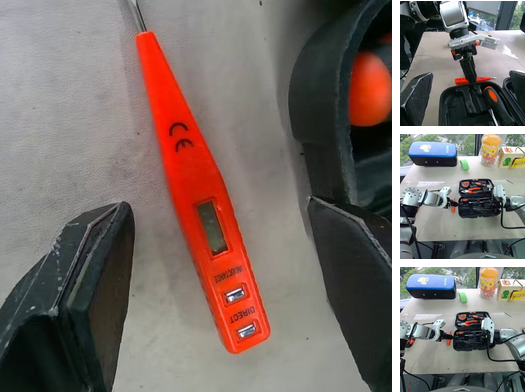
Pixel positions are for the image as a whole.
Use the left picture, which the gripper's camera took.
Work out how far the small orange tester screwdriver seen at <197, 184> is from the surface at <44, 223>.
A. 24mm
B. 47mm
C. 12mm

B

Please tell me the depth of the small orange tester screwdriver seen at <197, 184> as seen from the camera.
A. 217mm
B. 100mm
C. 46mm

B

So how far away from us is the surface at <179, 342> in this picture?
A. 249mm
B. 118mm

B

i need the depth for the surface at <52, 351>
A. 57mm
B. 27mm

A

